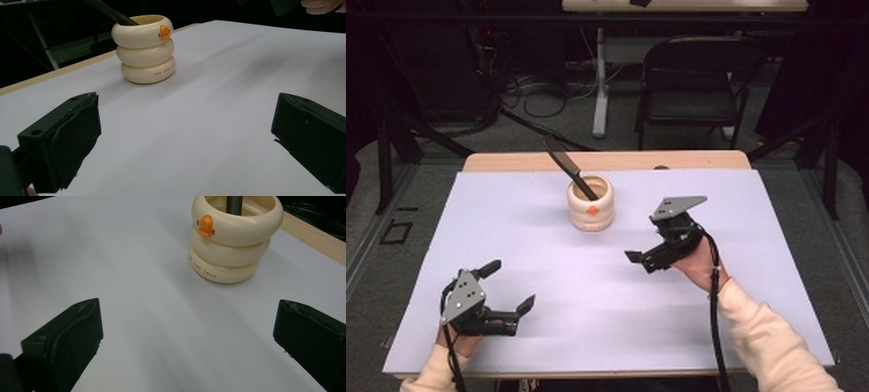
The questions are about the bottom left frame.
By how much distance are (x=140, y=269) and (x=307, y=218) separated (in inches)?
68.79

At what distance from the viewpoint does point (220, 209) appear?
0.808 feet

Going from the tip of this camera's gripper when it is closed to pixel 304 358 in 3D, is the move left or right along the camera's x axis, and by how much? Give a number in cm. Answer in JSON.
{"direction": "right", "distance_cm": 4.6}

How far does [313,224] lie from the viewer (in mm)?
1386

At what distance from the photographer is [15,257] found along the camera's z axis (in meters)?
0.29

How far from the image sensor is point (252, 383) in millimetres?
176

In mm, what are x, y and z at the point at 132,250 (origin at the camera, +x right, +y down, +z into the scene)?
(-67, -72, 295)

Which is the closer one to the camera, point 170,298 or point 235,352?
point 235,352

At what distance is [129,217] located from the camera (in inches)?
13.84

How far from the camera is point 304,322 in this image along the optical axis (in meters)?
0.07

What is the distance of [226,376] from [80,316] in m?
0.16

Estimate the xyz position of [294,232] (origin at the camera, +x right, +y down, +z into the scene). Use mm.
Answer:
(241, -121, 347)

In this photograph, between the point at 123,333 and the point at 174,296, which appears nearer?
the point at 123,333

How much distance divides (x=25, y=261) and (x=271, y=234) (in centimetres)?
35.4

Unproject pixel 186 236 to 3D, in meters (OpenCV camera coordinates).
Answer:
(0.025, -0.102, 0.315)

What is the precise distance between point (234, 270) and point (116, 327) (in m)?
0.16

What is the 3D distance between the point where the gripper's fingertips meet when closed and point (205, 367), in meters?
0.10

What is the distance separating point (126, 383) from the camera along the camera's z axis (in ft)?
0.58

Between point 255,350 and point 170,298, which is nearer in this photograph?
point 255,350

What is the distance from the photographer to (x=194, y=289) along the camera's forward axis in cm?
24.5

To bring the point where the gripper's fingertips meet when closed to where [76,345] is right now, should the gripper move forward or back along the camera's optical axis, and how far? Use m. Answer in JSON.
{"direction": "back", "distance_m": 0.048}

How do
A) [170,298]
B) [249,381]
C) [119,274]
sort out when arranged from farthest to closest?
[119,274]
[170,298]
[249,381]

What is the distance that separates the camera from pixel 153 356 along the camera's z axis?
0.19 m

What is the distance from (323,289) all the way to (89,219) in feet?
1.35

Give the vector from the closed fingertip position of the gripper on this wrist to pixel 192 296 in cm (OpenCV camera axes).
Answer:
(1.7, -0.3, 12.7)

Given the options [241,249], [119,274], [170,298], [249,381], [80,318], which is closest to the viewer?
[80,318]

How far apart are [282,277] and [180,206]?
0.24 metres
